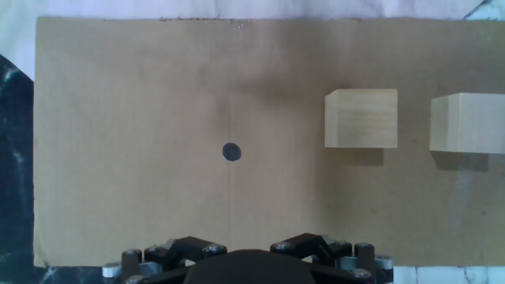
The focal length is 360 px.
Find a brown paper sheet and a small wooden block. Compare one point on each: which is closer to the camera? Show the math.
Brown paper sheet: at (158, 90), depth ~ 41.7 cm
Small wooden block: at (360, 110), depth ~ 36.1 cm
Depths: 36.1 < 41.7
Closer to the camera: small wooden block
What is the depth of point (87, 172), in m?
0.415
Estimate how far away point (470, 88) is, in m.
0.423
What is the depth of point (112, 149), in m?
0.416
